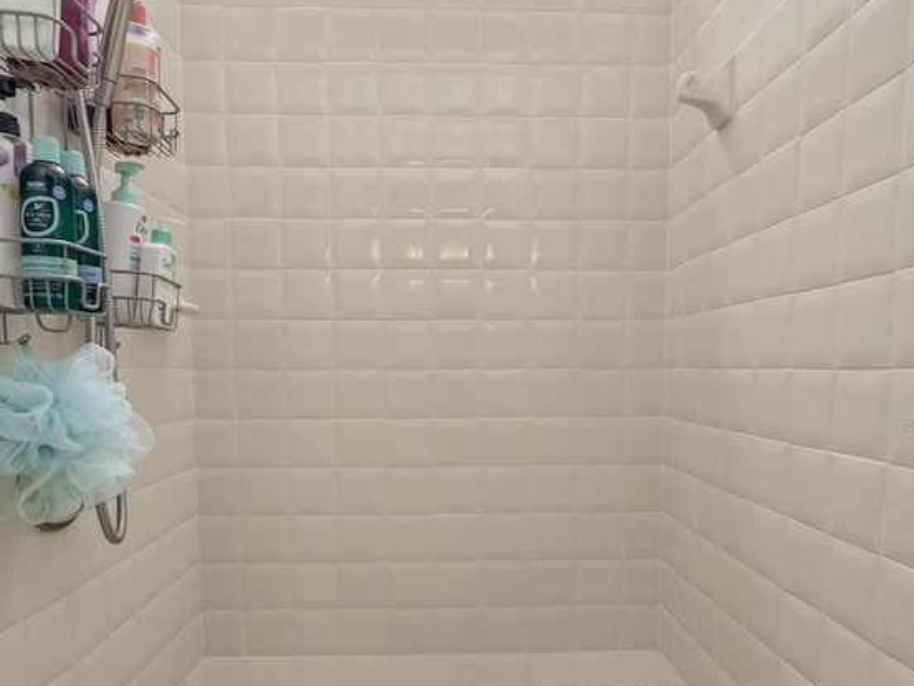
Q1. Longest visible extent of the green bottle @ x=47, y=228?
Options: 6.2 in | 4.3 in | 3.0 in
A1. 6.2 in

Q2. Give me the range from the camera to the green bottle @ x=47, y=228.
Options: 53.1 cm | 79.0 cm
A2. 79.0 cm

